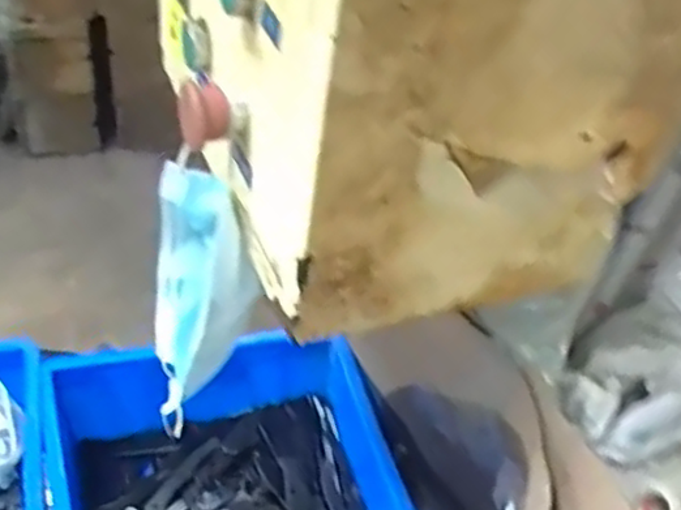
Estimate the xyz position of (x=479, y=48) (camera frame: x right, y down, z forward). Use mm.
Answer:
(55, -82, 362)

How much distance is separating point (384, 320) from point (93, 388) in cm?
42.5

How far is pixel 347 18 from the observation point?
0.326 m

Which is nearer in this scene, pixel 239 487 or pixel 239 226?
pixel 239 226

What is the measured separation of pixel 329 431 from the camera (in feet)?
2.680

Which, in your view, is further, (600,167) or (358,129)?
(600,167)

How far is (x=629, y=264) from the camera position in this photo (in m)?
0.599

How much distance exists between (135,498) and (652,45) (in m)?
0.581

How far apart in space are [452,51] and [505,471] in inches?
14.01

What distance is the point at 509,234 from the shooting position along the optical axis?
45.9cm

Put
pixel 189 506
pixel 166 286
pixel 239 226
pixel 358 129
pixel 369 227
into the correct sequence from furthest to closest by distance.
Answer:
1. pixel 189 506
2. pixel 166 286
3. pixel 239 226
4. pixel 369 227
5. pixel 358 129

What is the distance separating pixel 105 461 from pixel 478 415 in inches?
15.57

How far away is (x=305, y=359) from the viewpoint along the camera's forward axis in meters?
0.832

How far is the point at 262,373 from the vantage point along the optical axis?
82.4 cm

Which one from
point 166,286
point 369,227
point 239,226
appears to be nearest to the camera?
point 369,227

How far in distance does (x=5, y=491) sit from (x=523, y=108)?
583mm

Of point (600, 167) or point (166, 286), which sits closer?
point (600, 167)

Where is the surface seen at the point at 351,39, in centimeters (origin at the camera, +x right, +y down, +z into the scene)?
(0.3, -8.1, 33.2)

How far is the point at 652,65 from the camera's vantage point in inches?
16.06

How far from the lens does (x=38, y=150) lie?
2183 millimetres

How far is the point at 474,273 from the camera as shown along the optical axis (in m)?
0.470

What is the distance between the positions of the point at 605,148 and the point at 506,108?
7.0cm

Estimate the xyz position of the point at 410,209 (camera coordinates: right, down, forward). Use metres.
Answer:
(0.032, -0.020, 0.410)
